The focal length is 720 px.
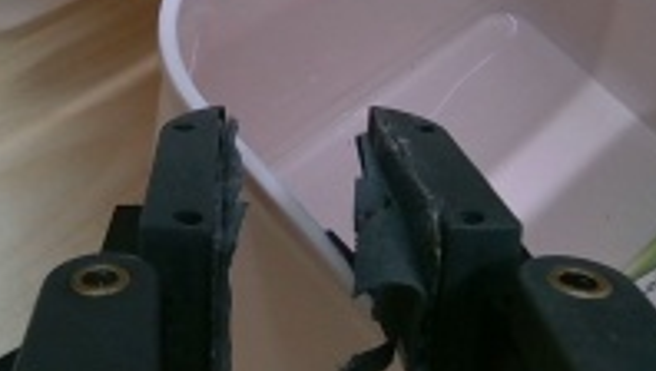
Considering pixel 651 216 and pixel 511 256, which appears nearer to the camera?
pixel 511 256

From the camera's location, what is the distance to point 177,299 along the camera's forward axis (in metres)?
0.075

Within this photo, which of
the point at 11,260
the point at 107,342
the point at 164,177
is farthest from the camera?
the point at 11,260

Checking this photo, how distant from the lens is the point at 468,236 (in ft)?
0.255

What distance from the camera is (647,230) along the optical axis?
28.5 centimetres

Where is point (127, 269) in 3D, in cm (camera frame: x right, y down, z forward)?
(-2.0, 0.8, 7.0)

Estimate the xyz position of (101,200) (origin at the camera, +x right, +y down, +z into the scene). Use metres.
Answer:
(-0.074, 0.005, 0.228)

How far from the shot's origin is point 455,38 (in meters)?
0.299

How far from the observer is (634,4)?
0.924 feet

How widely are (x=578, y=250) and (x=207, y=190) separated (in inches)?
8.61

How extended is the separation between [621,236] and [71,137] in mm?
201

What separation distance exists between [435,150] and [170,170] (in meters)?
0.033

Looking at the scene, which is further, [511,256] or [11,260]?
[11,260]

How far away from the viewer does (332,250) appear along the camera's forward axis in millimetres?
91

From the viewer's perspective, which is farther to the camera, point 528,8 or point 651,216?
point 528,8

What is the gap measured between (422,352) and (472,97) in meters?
0.221

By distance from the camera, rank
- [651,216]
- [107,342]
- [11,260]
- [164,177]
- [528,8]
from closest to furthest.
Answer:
[107,342]
[164,177]
[11,260]
[651,216]
[528,8]

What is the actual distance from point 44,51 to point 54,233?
0.071 metres

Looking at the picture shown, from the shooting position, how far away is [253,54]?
0.161 meters

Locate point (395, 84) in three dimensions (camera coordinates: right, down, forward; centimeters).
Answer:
(2.5, -3.9, 28.1)

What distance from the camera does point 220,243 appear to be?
7.7cm

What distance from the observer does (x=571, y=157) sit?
291 millimetres

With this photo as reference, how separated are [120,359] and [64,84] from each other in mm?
205
